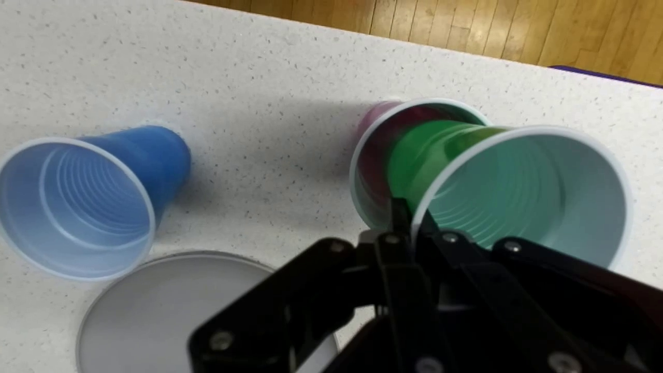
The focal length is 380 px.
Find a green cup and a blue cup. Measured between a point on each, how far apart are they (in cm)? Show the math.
Green cup: at (528, 182), depth ≈ 19.7 cm
Blue cup: at (90, 187), depth ≈ 27.8 cm
Offset in the image plane ≈ 27.8 cm
Depth offset = 27.8 − 19.7 = 8.1 cm
Distance = √(offset in the image plane² + depth offset²) = √(27.8² + 8.1²) = 29.0 cm
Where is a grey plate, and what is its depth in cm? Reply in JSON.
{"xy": [146, 314], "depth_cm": 38.1}
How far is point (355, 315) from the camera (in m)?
0.394
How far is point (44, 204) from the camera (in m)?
0.245
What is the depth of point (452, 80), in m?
0.319
